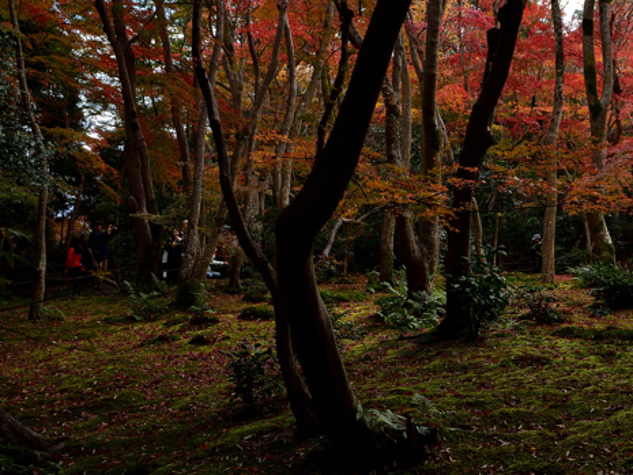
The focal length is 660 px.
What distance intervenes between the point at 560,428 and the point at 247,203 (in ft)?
46.4

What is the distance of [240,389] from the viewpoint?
650 centimetres

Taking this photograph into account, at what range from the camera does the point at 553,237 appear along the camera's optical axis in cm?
1404

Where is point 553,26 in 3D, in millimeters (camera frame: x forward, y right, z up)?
(14081, 5256, 4658)

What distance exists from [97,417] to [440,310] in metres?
4.47

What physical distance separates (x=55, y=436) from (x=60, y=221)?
1488 centimetres

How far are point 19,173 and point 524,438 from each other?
32.0 ft

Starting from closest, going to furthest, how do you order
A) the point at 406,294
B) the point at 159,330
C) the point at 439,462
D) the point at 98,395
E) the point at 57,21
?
1. the point at 439,462
2. the point at 98,395
3. the point at 406,294
4. the point at 159,330
5. the point at 57,21

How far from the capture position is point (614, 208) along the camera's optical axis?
12847 mm

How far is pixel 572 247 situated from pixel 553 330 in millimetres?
11462

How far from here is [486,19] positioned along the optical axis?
14277 millimetres

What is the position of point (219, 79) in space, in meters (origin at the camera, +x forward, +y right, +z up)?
(17.47, -2.34, 4.01)

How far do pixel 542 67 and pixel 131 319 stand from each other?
1075cm

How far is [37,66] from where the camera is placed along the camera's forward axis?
15.7 metres

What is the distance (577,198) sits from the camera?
42.0 feet

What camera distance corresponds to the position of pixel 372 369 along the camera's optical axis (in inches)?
291

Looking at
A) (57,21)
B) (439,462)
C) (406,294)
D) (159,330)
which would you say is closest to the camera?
(439,462)

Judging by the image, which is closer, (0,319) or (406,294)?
(406,294)

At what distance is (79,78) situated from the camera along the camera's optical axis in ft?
54.6

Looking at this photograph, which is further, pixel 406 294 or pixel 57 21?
pixel 57 21

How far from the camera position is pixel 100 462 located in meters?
5.90

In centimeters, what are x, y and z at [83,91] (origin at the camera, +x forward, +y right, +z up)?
(1676, -539, 344)

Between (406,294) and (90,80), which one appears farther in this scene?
(90,80)
